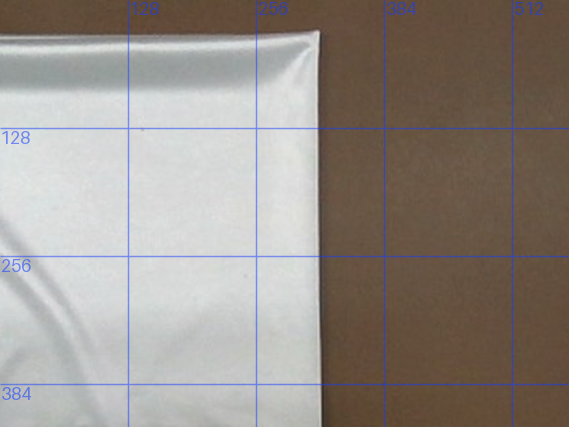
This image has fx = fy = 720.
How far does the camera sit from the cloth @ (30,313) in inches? 24.5 inches
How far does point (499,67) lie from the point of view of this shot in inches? 23.2 inches
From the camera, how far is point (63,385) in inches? 24.3 inches
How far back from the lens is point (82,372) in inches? 24.3 inches
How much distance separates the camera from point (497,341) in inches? 22.9 inches
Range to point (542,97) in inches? 23.1 inches
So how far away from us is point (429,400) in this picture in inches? 23.0 inches
